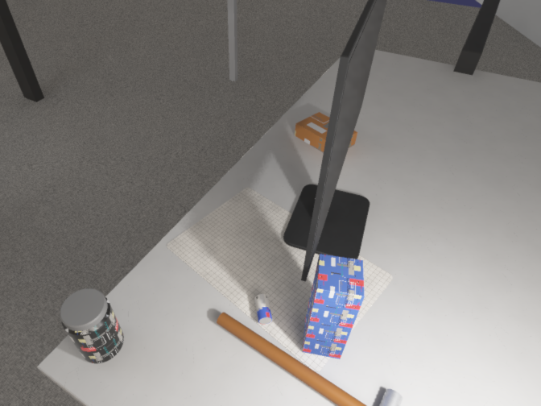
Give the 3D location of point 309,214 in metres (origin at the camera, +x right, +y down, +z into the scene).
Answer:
(0.092, 0.028, 0.925)

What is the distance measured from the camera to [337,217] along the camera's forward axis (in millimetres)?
924

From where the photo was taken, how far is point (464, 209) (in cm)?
98.2

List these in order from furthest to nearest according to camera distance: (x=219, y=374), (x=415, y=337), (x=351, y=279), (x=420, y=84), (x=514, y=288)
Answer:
(x=420, y=84)
(x=514, y=288)
(x=415, y=337)
(x=219, y=374)
(x=351, y=279)

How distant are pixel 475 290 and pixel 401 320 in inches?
7.15

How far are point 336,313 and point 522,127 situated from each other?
105.2 centimetres

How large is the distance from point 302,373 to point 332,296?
0.173 m

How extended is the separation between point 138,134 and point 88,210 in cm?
66.7

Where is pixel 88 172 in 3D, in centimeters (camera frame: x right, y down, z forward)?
(-98.5, -16.3, 199.3)

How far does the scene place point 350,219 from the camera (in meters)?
0.920

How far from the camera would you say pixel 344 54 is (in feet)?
1.215

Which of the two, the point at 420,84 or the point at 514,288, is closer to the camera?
the point at 514,288

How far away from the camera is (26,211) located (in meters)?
1.763

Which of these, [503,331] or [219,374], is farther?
[503,331]

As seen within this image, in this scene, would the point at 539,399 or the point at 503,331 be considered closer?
the point at 539,399

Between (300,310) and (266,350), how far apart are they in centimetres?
11.7

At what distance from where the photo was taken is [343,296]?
0.553 meters

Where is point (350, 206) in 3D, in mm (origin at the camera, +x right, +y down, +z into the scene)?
(195, 9, 952)

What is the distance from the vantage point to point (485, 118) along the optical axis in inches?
51.37

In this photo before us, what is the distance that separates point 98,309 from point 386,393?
18.84 inches

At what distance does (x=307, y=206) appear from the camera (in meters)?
0.945

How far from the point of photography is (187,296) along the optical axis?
0.756 m

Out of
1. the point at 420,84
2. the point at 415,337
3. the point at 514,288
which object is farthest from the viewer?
the point at 420,84
